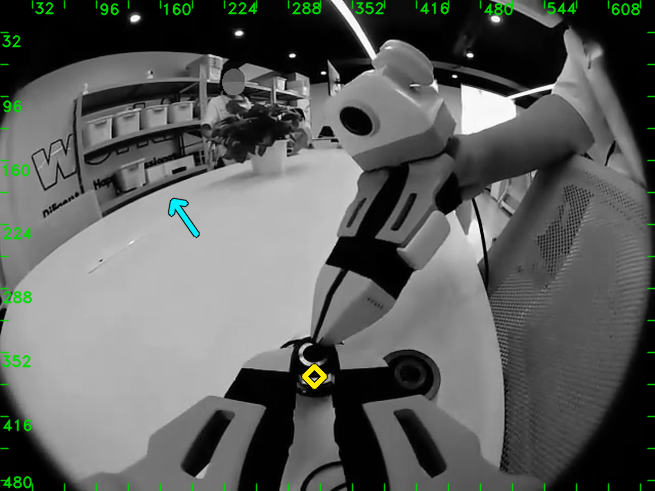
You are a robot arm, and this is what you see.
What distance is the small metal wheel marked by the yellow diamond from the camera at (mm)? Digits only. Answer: 112
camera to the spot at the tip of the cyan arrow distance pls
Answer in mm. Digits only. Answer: 572
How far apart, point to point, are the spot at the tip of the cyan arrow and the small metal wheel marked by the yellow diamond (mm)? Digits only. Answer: 706
